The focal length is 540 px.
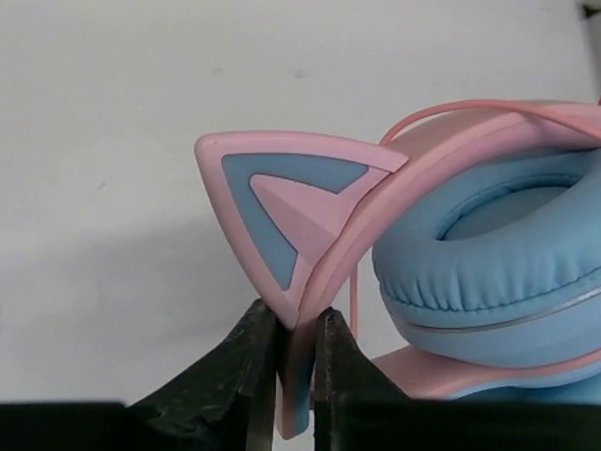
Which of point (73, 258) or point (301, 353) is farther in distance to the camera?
point (73, 258)

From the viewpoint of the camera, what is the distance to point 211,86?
0.451 meters

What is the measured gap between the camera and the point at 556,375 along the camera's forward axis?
142mm

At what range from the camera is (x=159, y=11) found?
439mm

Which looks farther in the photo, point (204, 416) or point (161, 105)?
point (161, 105)

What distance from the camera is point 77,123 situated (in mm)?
392

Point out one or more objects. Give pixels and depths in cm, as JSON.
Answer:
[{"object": "cups", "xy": [525, 264], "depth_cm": 13.4}]

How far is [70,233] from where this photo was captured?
377 mm

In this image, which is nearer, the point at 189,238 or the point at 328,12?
the point at 189,238

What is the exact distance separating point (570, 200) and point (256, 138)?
8.4cm

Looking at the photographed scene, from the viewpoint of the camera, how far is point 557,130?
0.148 metres

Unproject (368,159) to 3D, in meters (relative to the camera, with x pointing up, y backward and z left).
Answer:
(0.016, -0.134, -0.017)

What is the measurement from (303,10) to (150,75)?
0.171 meters

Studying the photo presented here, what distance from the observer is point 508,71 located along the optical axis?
664mm

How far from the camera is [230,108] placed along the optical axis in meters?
0.457

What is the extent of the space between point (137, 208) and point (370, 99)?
0.854ft

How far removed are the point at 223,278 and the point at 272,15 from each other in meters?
0.242

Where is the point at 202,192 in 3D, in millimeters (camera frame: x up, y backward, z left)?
(26, -431, 77)
